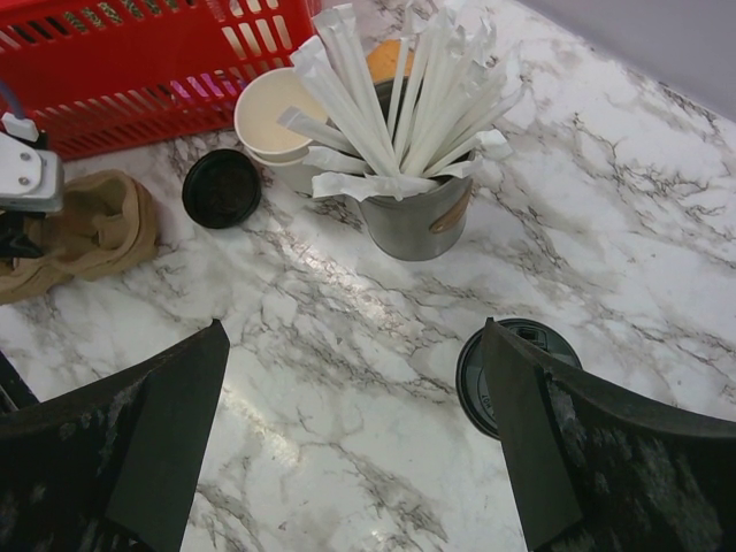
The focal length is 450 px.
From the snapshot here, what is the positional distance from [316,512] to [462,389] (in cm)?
21.1

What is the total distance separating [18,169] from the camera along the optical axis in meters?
0.323

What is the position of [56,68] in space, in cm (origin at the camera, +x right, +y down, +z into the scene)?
(-28.4, -19.0, 40.3)

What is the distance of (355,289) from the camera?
0.474 metres

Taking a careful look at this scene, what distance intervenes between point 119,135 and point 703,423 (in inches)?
23.77

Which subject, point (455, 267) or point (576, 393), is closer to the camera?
point (576, 393)

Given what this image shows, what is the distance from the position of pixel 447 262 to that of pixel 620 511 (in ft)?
1.322

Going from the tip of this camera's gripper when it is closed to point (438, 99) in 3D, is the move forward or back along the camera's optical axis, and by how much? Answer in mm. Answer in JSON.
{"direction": "forward", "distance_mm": 181}

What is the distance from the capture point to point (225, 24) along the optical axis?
37.8 centimetres

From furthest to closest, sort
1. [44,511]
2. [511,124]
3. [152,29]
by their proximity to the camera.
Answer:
[511,124]
[152,29]
[44,511]

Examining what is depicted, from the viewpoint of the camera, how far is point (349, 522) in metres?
0.419

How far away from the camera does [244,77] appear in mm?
449

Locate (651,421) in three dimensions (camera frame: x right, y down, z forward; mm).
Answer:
(45, 23, 71)

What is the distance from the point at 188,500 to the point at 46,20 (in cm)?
40.1

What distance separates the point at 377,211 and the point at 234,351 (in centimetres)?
23.3

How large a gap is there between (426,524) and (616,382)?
219 mm

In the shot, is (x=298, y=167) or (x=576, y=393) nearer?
(x=576, y=393)

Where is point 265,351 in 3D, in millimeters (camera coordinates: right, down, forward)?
(-111, 76, 473)

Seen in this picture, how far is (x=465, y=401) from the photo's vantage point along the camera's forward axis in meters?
0.323

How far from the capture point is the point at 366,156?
34.8cm

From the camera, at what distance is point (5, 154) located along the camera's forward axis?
320 millimetres

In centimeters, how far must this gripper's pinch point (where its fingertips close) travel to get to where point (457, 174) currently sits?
20.1

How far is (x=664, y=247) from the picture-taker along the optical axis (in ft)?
1.433

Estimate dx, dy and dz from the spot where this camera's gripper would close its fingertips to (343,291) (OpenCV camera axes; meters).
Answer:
(-0.023, -0.006, 0.327)

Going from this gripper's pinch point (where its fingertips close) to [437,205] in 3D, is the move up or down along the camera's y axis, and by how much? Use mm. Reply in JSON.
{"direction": "up", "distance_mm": 75}

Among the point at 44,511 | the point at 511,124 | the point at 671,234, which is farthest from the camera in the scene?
the point at 511,124

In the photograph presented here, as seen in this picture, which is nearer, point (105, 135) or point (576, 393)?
point (576, 393)
